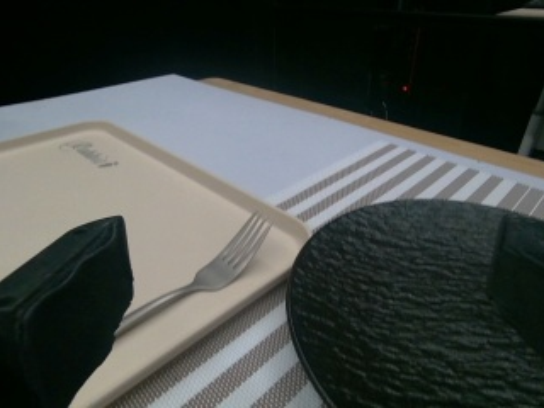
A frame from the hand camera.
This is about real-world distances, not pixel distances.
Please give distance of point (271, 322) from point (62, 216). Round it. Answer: Best guess: 8in.
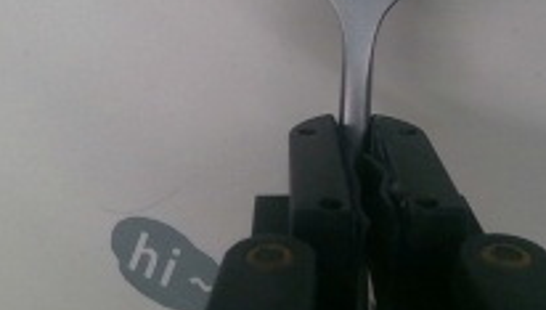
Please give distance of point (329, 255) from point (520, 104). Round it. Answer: Best guess: 3in.
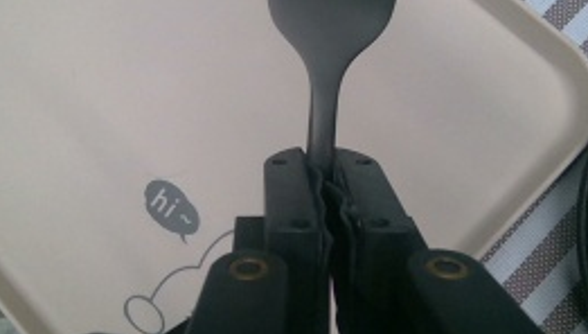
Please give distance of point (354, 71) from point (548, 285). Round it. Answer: Best guess: 5in.
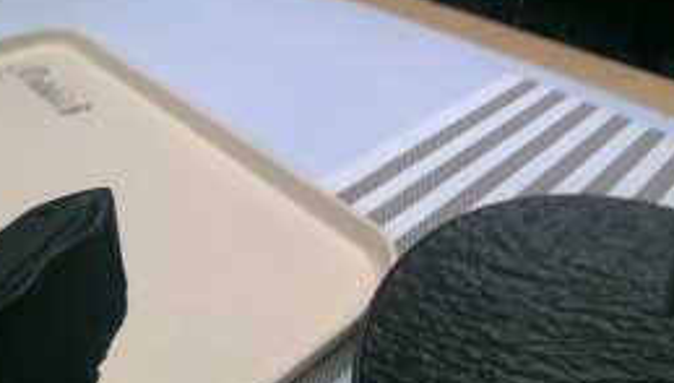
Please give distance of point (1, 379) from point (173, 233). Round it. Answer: Best guess: 9in.
